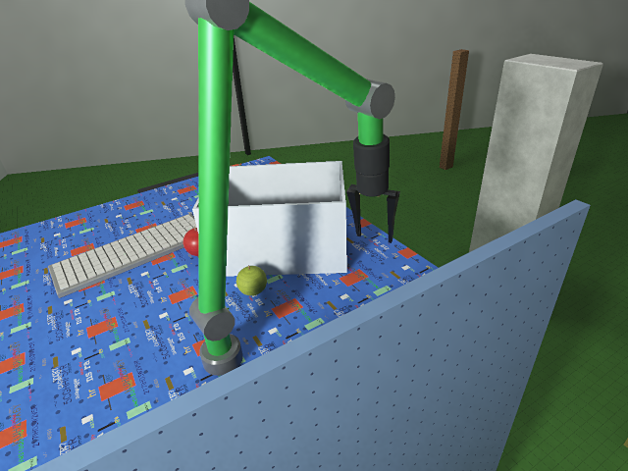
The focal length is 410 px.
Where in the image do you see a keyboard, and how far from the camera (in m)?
(120, 256), 0.952 m

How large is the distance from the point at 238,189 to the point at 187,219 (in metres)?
0.184

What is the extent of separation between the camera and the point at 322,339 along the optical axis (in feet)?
1.329

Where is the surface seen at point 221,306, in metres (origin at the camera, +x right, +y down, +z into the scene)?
(-0.142, 0.108, 0.625)

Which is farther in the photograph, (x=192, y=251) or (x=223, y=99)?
(x=192, y=251)

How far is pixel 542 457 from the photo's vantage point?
1.460 m

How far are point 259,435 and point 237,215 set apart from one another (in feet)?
1.561

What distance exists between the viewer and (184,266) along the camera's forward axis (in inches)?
36.83

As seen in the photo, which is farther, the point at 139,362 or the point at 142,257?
the point at 142,257

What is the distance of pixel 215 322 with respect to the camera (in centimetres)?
61.9

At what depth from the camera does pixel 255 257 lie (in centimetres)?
86.8

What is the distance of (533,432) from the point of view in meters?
1.537

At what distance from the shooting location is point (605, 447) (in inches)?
58.26

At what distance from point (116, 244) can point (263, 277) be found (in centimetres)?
42.6

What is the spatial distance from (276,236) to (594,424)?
1.483 m

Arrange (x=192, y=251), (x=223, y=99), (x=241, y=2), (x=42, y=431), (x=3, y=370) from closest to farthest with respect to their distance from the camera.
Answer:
(x=241, y=2), (x=223, y=99), (x=42, y=431), (x=3, y=370), (x=192, y=251)

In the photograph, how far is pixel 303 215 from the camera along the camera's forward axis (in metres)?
0.810

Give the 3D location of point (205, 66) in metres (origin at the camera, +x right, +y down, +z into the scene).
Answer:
(-0.125, -0.194, 0.472)
